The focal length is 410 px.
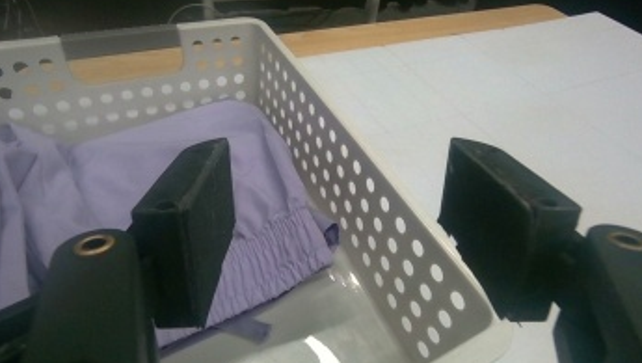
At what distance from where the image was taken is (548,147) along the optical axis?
379 millimetres

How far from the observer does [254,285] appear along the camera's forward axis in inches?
8.28

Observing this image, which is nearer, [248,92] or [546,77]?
[248,92]

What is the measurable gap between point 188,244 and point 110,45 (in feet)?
0.876

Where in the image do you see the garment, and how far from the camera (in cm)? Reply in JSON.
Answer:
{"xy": [93, 185], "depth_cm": 25.9}

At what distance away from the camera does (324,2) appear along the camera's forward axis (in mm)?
2063

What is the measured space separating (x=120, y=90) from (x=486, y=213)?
11.65 inches

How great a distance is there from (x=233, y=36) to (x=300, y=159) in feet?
0.371

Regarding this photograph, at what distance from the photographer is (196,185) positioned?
8.3 cm

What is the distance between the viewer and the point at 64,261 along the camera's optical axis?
0.068 m

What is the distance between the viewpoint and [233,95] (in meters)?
0.349

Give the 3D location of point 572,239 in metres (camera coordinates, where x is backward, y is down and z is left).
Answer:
(-0.077, 0.011, -0.048)

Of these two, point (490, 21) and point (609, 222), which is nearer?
point (609, 222)

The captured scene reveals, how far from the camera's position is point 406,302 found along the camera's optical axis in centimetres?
20.6

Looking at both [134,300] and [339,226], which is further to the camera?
[339,226]

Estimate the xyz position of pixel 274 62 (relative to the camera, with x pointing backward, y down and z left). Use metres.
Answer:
(-0.305, -0.089, 0.035)

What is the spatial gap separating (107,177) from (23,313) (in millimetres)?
220

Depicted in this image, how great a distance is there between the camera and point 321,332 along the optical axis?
0.227 meters
